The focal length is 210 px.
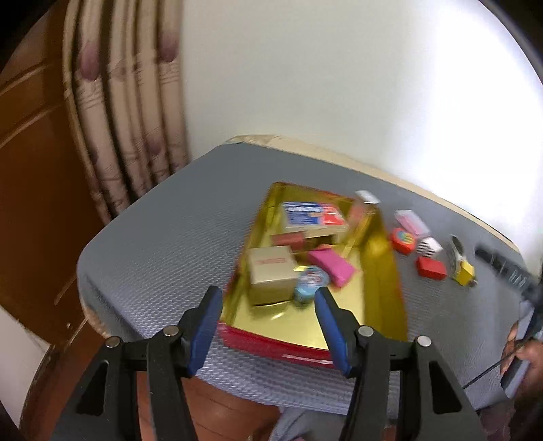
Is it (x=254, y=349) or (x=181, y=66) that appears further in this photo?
(x=181, y=66)

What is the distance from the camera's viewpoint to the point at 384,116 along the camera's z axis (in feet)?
1.435

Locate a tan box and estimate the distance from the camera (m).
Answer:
[271,275], 0.194 m

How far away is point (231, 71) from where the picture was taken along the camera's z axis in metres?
0.494

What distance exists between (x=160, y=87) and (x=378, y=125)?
0.697 metres

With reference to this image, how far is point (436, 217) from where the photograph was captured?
396 mm

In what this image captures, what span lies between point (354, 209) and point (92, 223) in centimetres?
82.8

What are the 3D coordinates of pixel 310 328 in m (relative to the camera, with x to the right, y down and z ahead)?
(0.046, 0.105, 0.210)

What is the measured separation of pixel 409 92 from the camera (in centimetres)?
36.0

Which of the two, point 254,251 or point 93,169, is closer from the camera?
point 254,251

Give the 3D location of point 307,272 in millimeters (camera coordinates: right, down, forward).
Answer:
(44, 44, 227)

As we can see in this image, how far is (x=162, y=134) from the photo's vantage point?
61.2 centimetres

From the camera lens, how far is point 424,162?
0.462 meters

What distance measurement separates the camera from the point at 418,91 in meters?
0.344

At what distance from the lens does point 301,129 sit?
0.560 metres

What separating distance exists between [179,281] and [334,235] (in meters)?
0.213

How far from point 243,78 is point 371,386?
69.3 cm

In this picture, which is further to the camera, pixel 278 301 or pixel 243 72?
pixel 243 72

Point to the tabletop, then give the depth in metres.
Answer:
[153, 245], 0.273 metres
